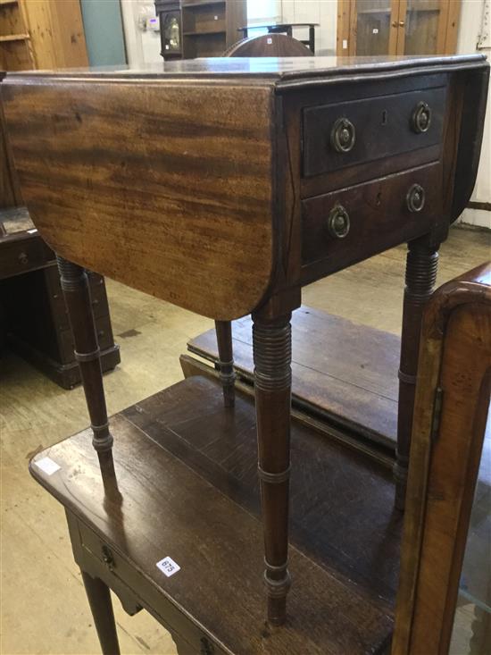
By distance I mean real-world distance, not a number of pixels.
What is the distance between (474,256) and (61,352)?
2452 mm

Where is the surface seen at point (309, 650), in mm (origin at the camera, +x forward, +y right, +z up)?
(795, 85, -429)

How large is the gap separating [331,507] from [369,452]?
0.56ft

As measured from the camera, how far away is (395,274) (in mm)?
3484

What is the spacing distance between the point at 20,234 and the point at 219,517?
4.90 feet

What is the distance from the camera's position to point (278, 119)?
549mm

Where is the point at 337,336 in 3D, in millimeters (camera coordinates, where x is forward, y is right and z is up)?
(1709, 261, -25)

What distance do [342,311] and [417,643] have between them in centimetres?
243

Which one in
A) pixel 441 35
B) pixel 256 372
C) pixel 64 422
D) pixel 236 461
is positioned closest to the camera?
pixel 256 372

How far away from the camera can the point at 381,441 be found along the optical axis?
1173mm

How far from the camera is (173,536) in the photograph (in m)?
1.00

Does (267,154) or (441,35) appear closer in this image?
(267,154)

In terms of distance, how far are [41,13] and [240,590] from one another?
468cm

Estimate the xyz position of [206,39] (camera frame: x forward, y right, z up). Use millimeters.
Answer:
(4605, -298, 2208)

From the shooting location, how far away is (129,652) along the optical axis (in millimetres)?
1384

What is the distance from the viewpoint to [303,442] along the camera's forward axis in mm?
1229

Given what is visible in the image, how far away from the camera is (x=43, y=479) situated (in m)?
1.16

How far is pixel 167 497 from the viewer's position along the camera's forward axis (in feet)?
3.57

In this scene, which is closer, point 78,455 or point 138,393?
point 78,455

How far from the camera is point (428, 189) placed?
79 cm

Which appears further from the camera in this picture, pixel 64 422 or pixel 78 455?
pixel 64 422

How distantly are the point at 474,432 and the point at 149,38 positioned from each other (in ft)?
18.5

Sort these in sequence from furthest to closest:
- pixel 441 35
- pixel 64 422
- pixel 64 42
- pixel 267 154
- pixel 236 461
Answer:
pixel 64 42, pixel 441 35, pixel 64 422, pixel 236 461, pixel 267 154
